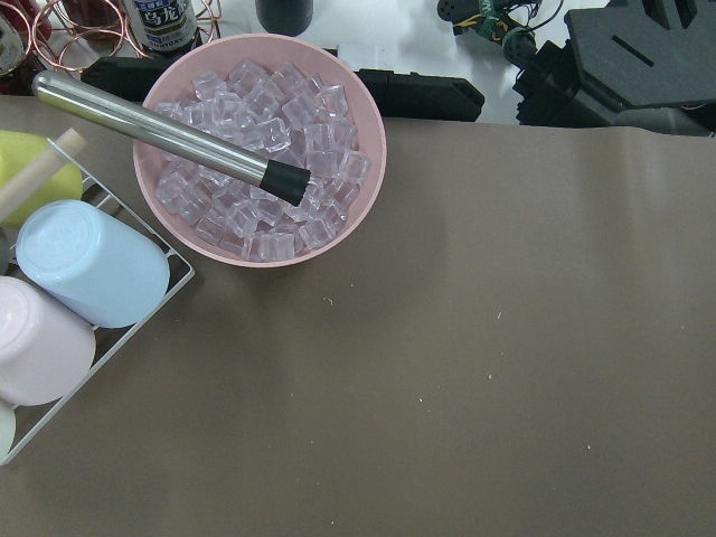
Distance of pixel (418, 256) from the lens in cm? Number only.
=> 50.6
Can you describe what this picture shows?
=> A pink bowl of clear ice-like cubes with a metal rod with a black tip lying across it sits on a grey-brown surface, beside a white rack of pastel cups, with black mechanical parts and wires along the top.
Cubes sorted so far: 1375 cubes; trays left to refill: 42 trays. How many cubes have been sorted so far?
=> So far, 1375 cubes have been sorted.
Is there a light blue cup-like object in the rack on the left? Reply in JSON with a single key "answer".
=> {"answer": "yes"}
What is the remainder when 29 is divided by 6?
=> It is 5
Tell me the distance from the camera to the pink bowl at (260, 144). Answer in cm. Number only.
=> 44.3
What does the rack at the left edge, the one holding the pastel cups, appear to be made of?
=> White-coated metal wire
